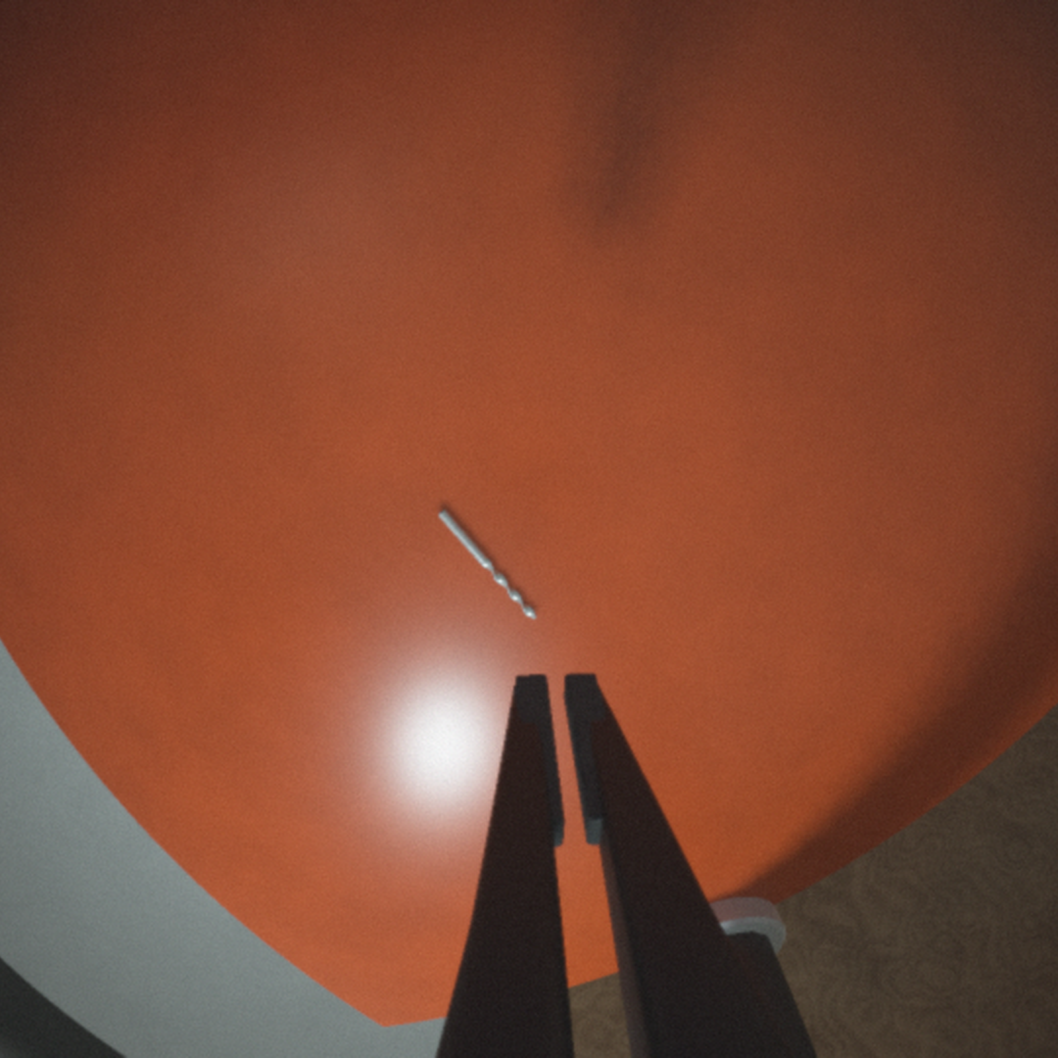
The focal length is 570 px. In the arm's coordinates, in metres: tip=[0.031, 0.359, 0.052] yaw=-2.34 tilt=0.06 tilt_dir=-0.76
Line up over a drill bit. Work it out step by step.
Drill bit: pixel (484, 561)
Going straight down, the gripper lands at: (532, 545)
Offset right in the image ≈ -0.018 m
Offset up in the image ≈ -0.005 m
Image right, in the arm's axes = (cos(yaw), sin(yaw)) = (cos(-2.34), sin(-2.34)) = (-0.696, -0.718)
Image up, in the arm's axes = (-sin(yaw), cos(yaw)) = (0.718, -0.696)
Move = offset right × image right + offset up × image up = -0.018 × (-0.696, -0.718) + (-0.005) × (0.718, -0.696) = (0.009, 0.016) m
New position = tip + move = (0.031, 0.359) + (0.009, 0.016) = (0.040, 0.375) m
Length of the move = √(0.009² + 0.016²) = 0.018 m
Lined up already (within 0.02 m)? 0.018 < 0.02, so yes
